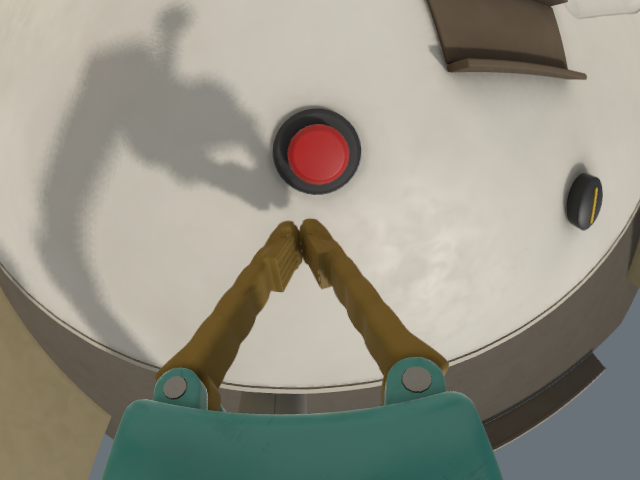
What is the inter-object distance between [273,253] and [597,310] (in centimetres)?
405.1

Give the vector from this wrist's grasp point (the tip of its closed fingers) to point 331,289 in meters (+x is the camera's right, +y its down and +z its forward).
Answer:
(0.025, 0.051, 0.079)

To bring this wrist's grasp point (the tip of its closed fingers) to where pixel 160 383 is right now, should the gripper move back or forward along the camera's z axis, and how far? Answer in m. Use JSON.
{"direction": "back", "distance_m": 0.112}

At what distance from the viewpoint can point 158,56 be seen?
145mm

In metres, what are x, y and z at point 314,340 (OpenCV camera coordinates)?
(-0.007, 0.121, 0.288)

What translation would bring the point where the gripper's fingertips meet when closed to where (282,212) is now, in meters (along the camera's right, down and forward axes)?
(-0.019, -0.024, 0.040)

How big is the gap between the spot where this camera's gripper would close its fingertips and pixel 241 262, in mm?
89

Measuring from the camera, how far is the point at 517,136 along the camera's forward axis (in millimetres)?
192

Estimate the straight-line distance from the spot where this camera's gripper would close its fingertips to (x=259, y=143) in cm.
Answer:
8.7

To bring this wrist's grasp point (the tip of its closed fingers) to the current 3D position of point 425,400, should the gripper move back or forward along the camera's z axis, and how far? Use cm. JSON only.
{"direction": "back", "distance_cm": 12.7}

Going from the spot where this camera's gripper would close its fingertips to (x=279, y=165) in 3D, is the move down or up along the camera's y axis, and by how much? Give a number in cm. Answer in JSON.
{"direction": "up", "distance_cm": 5.8}

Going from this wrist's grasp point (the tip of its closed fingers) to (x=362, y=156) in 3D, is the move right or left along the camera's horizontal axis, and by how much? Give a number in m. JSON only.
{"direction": "right", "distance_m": 0.048}

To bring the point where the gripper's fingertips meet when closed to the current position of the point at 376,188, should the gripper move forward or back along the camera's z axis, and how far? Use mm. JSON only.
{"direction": "forward", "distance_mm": 36}

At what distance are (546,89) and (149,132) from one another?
0.414 metres

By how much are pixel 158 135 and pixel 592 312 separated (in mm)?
3975

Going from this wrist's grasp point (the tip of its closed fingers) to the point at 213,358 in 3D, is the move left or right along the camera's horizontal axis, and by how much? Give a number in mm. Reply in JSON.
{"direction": "left", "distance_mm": 28}

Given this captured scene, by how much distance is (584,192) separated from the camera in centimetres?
19.3

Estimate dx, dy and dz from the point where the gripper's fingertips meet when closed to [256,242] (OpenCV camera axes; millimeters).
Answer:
(-45, 2, 51)

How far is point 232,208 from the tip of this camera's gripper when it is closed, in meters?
0.078

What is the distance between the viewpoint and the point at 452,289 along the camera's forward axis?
0.882 ft
